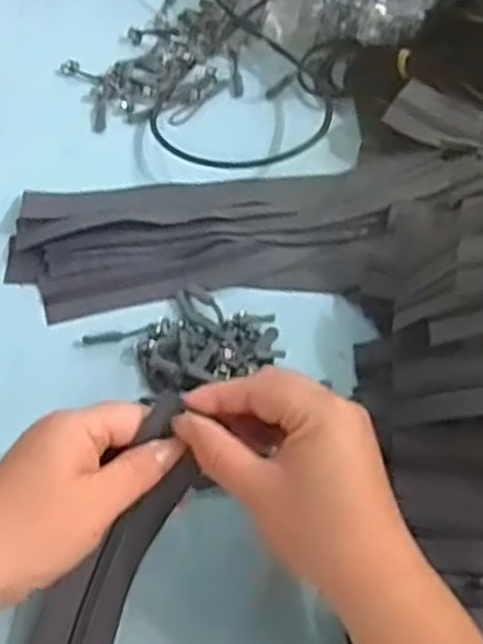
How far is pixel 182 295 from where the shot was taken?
1.680 ft

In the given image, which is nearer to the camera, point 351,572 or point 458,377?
point 351,572

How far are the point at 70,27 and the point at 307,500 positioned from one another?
47.6cm

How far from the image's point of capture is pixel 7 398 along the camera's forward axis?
472 mm

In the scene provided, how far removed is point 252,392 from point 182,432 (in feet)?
0.133

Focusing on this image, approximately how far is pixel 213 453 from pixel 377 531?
3.18 inches

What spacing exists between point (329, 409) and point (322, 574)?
0.070m

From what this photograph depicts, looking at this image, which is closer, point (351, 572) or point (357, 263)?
point (351, 572)

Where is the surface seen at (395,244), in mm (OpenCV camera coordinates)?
(99, -51, 515)

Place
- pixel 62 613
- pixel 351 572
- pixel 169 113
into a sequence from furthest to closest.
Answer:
1. pixel 169 113
2. pixel 62 613
3. pixel 351 572

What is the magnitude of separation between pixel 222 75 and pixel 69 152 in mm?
143

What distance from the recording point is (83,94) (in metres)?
0.616

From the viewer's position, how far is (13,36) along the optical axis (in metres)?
0.641

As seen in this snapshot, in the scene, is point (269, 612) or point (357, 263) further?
point (357, 263)

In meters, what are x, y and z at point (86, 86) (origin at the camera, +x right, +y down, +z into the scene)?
(-0.126, -0.192, 0.621)

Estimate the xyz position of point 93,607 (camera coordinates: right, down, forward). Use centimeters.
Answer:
(-7.4, 14.2, 40.5)

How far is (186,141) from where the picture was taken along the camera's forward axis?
59.5cm

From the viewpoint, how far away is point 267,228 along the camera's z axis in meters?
0.533

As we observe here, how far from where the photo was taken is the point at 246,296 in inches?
20.17

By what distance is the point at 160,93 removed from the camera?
611mm

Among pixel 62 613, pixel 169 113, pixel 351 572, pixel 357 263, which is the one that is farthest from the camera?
pixel 169 113

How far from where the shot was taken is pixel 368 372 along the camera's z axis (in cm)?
49.0

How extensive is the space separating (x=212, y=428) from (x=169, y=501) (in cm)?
5.0
